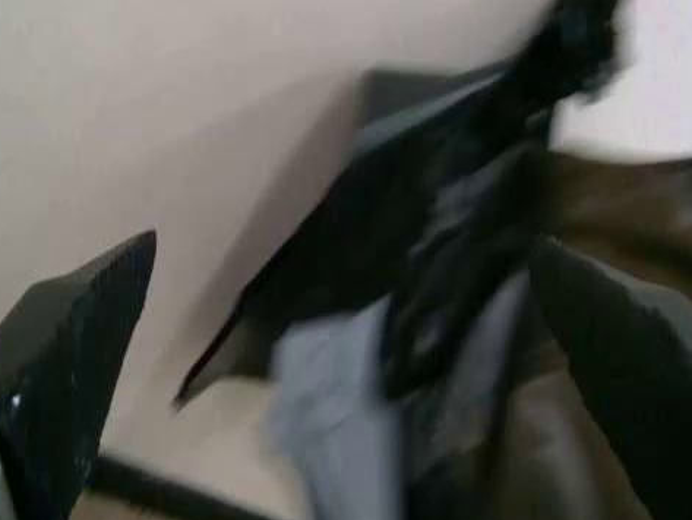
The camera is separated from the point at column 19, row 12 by 293 mm.
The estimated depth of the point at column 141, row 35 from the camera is 322 mm.
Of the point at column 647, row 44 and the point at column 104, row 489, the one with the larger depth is the point at column 104, row 489.
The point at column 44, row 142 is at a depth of 338 mm.
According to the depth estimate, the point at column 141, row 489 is 561 mm from the camera.
